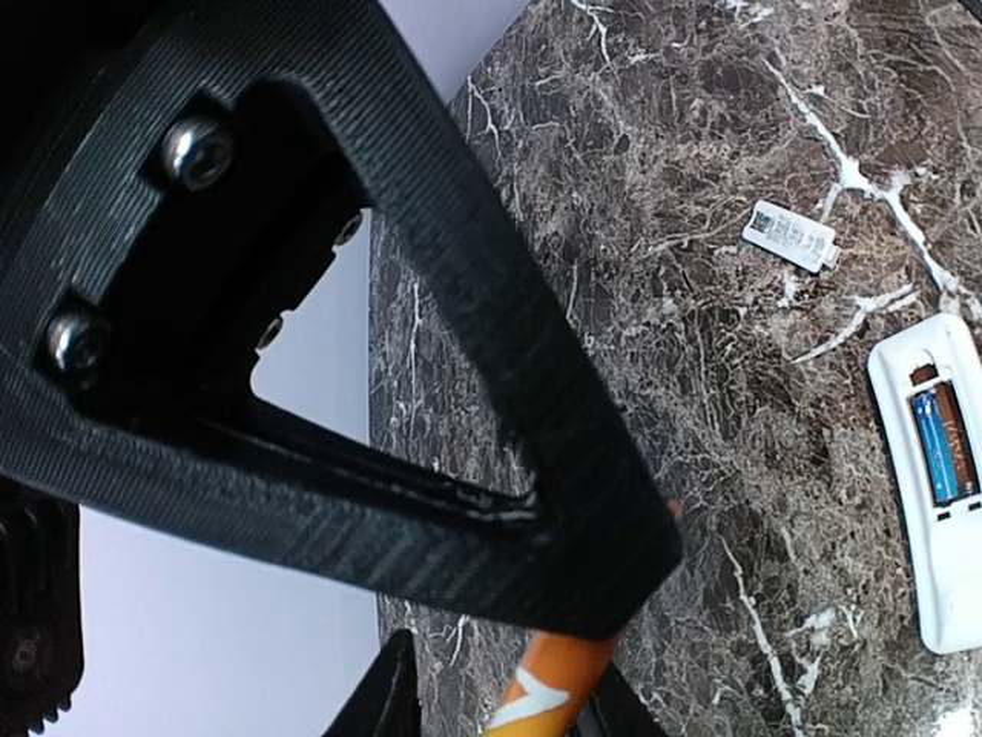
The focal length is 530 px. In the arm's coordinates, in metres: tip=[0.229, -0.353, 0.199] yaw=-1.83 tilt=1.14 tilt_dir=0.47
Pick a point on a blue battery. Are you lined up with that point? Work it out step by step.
Blue battery: pixel (925, 406)
Where the gripper would land if lowered vertically: (831, 560)
Error right in the picture ≈ 0.058 m
Error up in the picture ≈ 0.056 m
Picture right, in the arm's axes = (cos(yaw), sin(yaw)) = (cos(-1.83), sin(-1.83)) = (-0.256, -0.967)
Picture up, in the arm's axes = (-sin(yaw), cos(yaw)) = (0.967, -0.256)
Move = error right × picture right + error up × picture up = 0.058 × (-0.256, -0.967) + 0.056 × (0.967, -0.256) = (0.039, -0.070) m
Goal = tip + move = (0.229, -0.353) + (0.039, -0.070) = (0.268, -0.423) m
Distance to move = √(0.039² + (-0.070)²) = 0.080 m
Lined up (within 0.02 m)? 0.080 ≥ 0.02, so no
